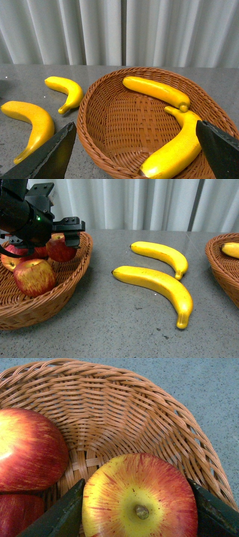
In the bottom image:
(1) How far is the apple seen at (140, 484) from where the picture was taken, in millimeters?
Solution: 77mm
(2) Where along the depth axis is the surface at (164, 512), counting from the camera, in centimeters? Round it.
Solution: 7cm
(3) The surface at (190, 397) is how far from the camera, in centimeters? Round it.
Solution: 22cm
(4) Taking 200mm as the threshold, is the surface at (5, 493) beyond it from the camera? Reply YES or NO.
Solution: NO
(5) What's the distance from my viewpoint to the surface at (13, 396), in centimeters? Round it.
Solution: 14cm
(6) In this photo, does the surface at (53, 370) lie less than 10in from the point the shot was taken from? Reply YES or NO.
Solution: YES
